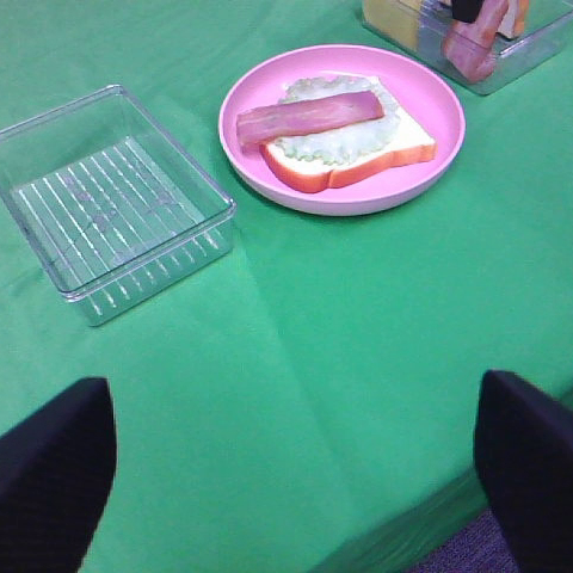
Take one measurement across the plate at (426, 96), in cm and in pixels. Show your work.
Actual size: about 20.8 cm
Opposite edges: (219, 130), (464, 130)
Size in pixels = 464 - 219 = 245 px
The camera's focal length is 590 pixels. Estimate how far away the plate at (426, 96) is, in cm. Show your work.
Depth = focal length * actual size / size in pixels = 590 * 20.8 / 245 = 50.1 cm
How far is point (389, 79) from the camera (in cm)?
56.2
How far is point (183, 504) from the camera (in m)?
0.345
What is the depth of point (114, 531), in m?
0.337
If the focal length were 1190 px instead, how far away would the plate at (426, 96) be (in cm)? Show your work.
Depth = focal length * actual size / size in pixels = 1190 * 20.8 / 245 = 101.0 cm
